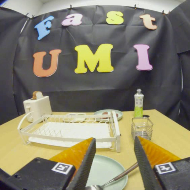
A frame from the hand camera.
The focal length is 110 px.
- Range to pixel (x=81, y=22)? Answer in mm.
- About 859 millimeters.
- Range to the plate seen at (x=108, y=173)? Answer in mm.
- About 204 millimeters.
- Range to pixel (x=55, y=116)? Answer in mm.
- About 571 millimeters.
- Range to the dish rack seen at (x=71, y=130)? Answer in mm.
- About 494 millimeters.
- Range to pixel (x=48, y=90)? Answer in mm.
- About 945 millimeters.
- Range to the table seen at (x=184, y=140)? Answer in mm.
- About 281 millimeters.
